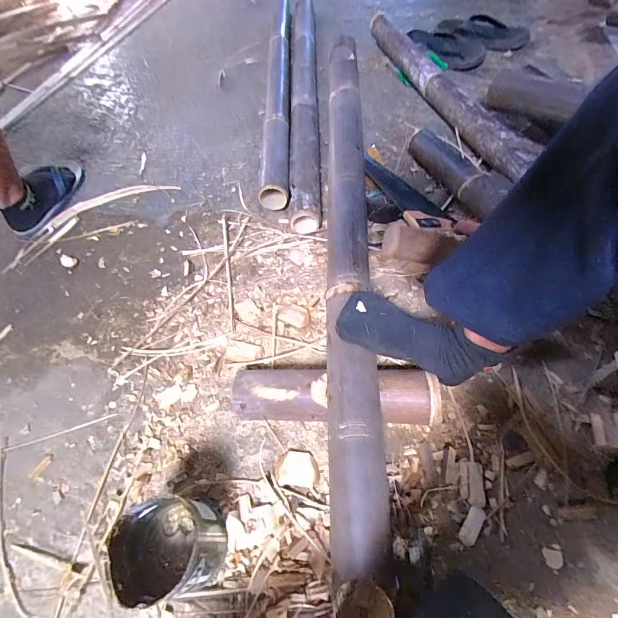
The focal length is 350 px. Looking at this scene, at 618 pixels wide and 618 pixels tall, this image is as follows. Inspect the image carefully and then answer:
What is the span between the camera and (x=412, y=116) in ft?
3.159

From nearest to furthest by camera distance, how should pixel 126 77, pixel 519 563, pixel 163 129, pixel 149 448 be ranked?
pixel 519 563
pixel 149 448
pixel 163 129
pixel 126 77

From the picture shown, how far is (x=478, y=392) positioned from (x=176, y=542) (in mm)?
480

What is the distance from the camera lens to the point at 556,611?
413 millimetres

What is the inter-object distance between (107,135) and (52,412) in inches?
31.43

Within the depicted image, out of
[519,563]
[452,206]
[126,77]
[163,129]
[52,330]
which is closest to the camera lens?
[519,563]

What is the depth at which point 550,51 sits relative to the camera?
104.0cm

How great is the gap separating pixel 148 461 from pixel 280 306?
1.085 feet

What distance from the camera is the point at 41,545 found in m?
0.484

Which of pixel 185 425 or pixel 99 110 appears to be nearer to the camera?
pixel 185 425

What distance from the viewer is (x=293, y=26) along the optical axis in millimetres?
1254

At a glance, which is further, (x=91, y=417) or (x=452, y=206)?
(x=452, y=206)

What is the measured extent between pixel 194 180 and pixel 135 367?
1.629 feet

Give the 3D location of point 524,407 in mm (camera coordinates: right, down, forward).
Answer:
(330, 150, 538)

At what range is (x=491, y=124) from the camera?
80.1 cm

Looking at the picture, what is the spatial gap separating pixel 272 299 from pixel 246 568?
417 millimetres

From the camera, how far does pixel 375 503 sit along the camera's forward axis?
419 millimetres

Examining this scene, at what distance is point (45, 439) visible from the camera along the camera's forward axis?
1.841ft

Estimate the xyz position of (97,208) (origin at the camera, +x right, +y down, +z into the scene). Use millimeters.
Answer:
(-506, -241, 841)

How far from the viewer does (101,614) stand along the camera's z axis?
0.441m

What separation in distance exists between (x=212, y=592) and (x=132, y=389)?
32.4cm

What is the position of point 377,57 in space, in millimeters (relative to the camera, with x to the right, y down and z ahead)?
(220, -812, 1136)

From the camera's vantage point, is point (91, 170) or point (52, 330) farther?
point (91, 170)
